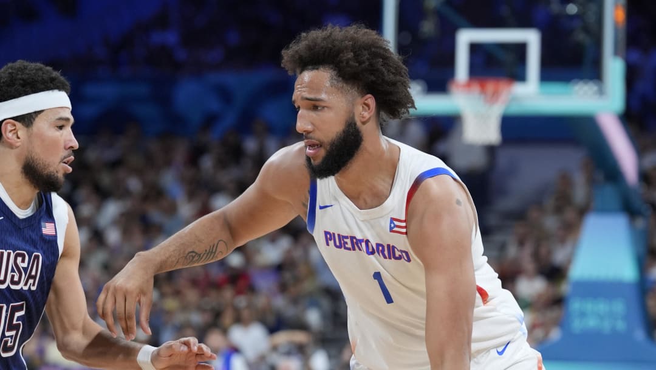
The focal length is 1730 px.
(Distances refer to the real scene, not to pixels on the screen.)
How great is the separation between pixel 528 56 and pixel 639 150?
918 centimetres

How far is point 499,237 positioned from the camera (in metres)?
27.0

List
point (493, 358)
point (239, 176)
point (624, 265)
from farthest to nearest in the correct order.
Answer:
point (239, 176) > point (624, 265) > point (493, 358)

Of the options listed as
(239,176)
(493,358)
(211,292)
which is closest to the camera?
(493,358)

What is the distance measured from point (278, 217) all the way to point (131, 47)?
24.6 m

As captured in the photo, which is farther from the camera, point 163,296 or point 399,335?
point 163,296

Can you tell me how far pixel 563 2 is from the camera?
60.0 ft

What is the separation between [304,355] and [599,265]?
3.84 metres

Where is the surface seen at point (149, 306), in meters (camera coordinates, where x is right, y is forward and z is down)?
(-0.74, 7.15, 0.50)

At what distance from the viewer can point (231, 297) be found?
72.2 feet

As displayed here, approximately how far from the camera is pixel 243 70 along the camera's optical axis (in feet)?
102

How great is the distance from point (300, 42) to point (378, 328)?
4.23 feet

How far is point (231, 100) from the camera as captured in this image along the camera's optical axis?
30.7 m

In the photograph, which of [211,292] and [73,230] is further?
[211,292]

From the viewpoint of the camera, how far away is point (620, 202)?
1927 centimetres

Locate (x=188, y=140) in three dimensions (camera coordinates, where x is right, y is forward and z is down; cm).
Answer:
(-251, 3112, -79)

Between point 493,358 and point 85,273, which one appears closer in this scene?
point 493,358

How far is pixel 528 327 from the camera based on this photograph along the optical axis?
65.9 feet

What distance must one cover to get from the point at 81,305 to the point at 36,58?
2433cm

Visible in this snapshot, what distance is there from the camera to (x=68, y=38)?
3234cm

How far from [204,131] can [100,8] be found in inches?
142

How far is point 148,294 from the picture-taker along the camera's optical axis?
717cm

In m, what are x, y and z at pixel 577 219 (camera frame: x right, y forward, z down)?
(3.35, 23.22, 0.47)
